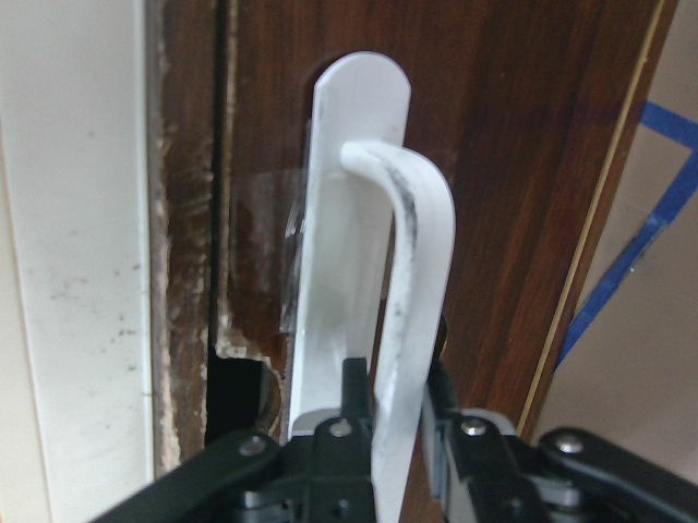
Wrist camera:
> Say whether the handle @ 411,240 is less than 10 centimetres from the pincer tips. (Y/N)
Y
